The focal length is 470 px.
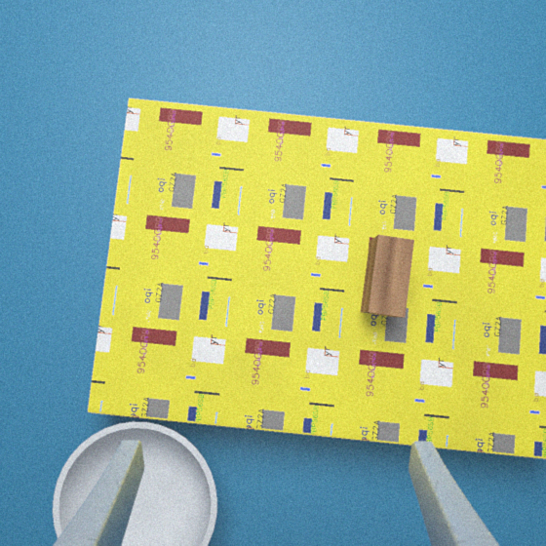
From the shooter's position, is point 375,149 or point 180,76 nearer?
point 375,149

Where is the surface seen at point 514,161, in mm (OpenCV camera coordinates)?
(124, -57, 243)

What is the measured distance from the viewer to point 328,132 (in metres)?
0.244

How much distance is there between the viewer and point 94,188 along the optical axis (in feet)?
0.881

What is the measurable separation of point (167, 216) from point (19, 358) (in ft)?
0.381

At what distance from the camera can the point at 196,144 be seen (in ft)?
0.796

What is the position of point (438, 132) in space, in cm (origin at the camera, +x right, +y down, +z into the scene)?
(8.5, -7.3, 24.4)

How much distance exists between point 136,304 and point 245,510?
0.410ft

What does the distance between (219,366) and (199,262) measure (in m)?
0.052

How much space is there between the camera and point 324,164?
242 mm

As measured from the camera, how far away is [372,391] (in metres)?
0.232

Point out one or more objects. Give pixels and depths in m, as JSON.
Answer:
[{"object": "bowl", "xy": [164, 488], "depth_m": 0.251}, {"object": "block", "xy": [387, 276], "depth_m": 0.218}, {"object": "book", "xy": [288, 272], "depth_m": 0.237}]

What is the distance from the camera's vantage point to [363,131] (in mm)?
244

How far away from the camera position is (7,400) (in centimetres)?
25.8

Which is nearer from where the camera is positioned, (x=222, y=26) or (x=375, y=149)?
(x=375, y=149)

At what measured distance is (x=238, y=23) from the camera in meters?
0.278

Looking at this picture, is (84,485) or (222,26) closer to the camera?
(84,485)

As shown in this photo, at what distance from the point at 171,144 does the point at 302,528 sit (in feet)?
0.704
